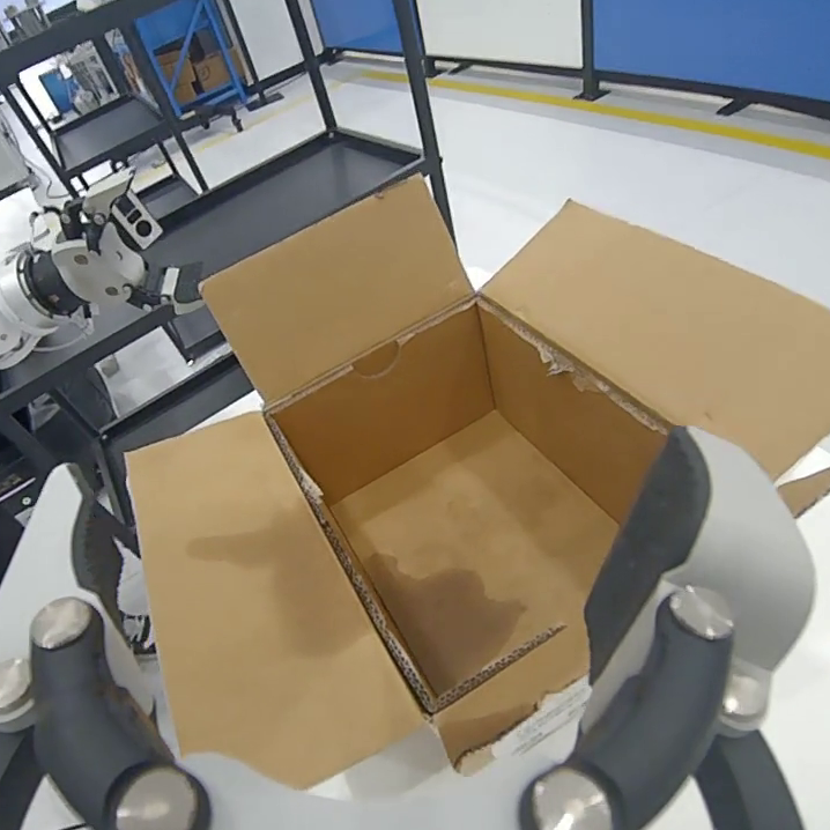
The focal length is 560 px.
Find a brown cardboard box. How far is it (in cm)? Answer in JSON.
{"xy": [379, 553], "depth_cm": 53.5}
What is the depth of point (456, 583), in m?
0.492
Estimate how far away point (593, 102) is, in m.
2.662
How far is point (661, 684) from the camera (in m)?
0.065
